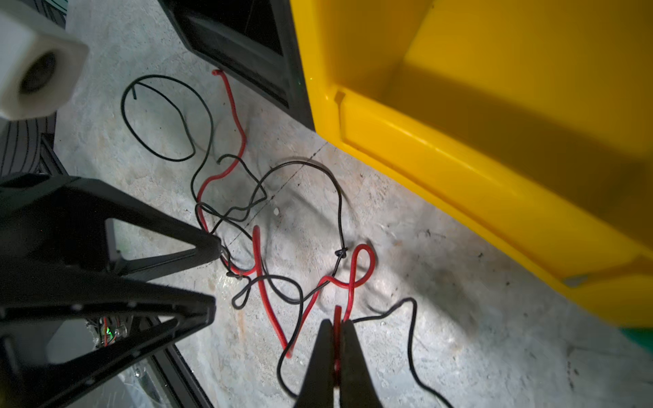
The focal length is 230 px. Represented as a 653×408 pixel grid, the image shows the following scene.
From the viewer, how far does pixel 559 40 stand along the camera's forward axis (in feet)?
0.29

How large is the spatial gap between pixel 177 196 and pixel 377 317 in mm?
211

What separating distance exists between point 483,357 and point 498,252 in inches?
1.90

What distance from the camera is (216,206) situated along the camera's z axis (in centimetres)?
19.6

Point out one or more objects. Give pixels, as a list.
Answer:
- red cable [353, 279]

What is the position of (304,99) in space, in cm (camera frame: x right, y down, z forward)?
(-1.3, -4.0, 9.5)

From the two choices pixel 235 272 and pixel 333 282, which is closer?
pixel 333 282

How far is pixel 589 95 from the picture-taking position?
8.5 cm

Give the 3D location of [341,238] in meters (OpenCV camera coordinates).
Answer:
(0.004, 0.021, 0.140)

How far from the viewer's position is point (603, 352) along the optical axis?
90 mm

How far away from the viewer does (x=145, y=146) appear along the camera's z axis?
24.5 cm

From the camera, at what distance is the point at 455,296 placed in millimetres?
113

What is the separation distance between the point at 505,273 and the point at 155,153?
0.996 feet

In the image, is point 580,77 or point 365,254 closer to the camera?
point 580,77

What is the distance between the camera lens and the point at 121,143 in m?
0.27

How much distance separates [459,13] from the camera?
0.10 meters

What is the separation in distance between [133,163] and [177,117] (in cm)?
9.9

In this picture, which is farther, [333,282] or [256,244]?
[256,244]
